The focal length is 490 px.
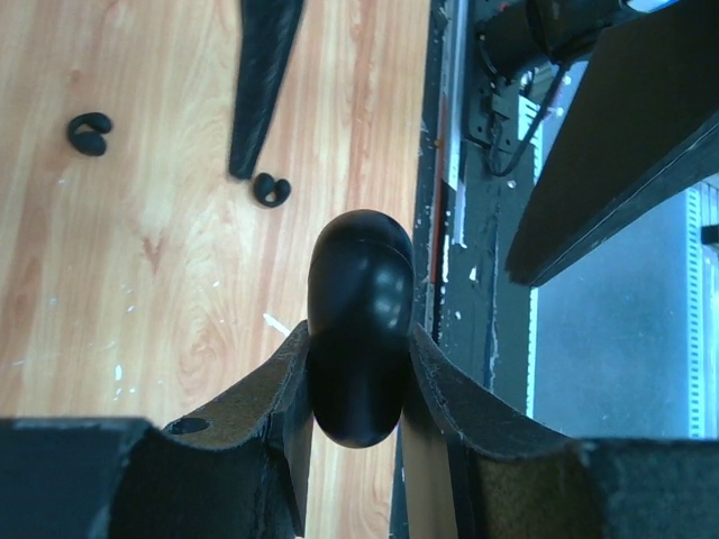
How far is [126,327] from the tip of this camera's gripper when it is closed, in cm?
20.0

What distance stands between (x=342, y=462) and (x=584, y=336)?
324 mm

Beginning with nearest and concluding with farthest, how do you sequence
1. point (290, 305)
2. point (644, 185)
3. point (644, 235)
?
point (644, 185)
point (290, 305)
point (644, 235)

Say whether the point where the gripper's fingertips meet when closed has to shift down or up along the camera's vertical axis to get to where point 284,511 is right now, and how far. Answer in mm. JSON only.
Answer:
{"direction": "down", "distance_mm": 19}

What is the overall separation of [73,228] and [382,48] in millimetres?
283

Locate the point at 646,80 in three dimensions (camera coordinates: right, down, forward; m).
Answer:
(0.066, -0.044, 0.111)

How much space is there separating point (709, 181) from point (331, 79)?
67.1 centimetres

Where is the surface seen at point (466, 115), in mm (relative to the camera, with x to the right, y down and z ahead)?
(102, -146, 460)

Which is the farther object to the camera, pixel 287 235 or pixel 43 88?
pixel 287 235

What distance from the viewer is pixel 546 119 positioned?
529 mm

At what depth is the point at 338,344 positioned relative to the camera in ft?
0.335

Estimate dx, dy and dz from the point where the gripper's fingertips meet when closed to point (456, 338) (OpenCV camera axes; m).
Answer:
(0.087, 0.043, 0.286)

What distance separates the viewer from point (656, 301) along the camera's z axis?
2.070ft

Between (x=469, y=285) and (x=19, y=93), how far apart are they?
360 mm

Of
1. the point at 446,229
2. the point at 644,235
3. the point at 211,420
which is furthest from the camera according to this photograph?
the point at 644,235

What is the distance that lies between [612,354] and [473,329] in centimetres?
22.9

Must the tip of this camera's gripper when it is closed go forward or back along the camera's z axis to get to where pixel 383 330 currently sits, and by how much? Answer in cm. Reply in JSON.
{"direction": "back", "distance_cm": 4.7}

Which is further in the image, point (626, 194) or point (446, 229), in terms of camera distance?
point (446, 229)

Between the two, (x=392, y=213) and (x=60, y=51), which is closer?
(x=60, y=51)

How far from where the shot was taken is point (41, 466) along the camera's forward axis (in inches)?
1.26

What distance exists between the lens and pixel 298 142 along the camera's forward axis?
14.37 inches

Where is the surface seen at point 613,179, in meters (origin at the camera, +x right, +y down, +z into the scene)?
(0.060, -0.021, 0.113)

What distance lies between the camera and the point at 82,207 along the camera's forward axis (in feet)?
0.932

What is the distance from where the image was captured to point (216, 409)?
81 millimetres

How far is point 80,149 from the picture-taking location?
28.2 centimetres

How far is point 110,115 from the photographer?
0.297 metres

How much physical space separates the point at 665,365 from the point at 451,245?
39.9 cm
